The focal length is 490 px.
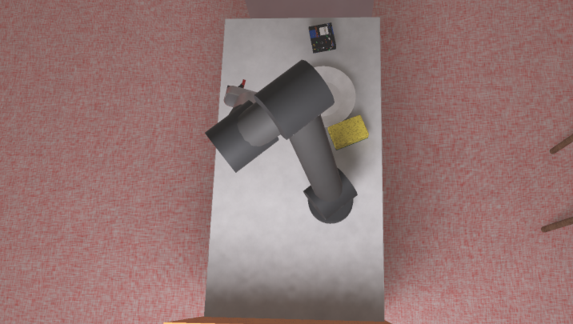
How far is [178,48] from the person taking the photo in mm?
2619

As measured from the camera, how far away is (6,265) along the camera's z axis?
94.33 inches

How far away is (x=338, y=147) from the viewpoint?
5.069 ft

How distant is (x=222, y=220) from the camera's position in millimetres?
1547

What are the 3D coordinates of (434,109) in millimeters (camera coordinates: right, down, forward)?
(731, -260, 2396)

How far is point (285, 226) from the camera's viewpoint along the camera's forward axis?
1522 mm

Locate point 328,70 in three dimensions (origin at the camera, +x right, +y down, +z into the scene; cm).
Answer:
(13.9, -30.4, 162.5)

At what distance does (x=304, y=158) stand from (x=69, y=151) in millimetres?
1819

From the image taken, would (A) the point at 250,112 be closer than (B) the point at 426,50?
Yes

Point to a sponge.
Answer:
[348, 132]

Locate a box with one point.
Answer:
[322,38]

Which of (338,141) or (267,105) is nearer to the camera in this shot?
(267,105)

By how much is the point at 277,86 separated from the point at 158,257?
1.648 meters

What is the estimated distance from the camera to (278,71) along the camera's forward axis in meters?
1.663

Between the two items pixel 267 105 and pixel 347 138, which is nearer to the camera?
pixel 267 105

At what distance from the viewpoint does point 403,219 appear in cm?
226.9

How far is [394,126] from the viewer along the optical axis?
2.393 metres

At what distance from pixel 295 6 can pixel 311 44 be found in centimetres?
60.8

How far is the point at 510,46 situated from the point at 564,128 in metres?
0.489
